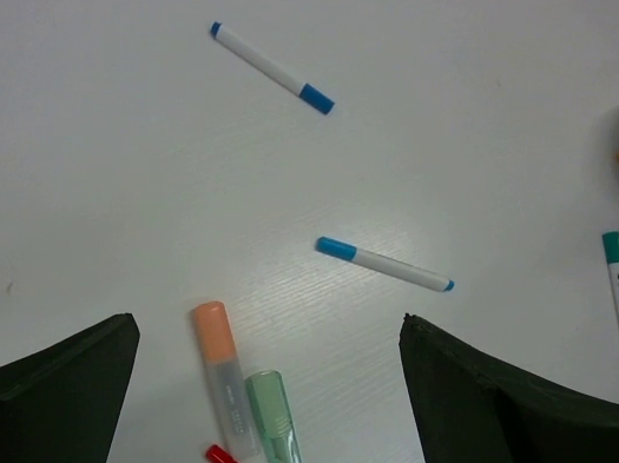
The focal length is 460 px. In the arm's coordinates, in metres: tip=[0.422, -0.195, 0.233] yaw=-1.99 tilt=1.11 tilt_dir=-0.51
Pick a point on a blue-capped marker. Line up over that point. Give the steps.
Blue-capped marker: pixel (252, 55)
Going straight down, the gripper lands at: (222, 355)
Offset right in the picture ≈ 0.019 m
Offset up in the picture ≈ 0.254 m
Picture right, in the arm's axes = (cos(yaw), sin(yaw)) = (cos(-1.99), sin(-1.99)) = (-0.407, -0.913)
Picture up, in the arm's axes = (-sin(yaw), cos(yaw)) = (0.913, -0.407)
Move = offset right * picture right + offset up * picture up = 0.019 * (-0.407, -0.913) + 0.254 * (0.913, -0.407) = (0.224, -0.121) m
Target = tip + move = (0.422, -0.195) + (0.224, -0.121) = (0.646, -0.316) m
Distance to move = sqrt(0.224^2 + (-0.121)^2) = 0.255 m
Lined up before the move (within 0.02 m)? 0.255 >= 0.02, so no
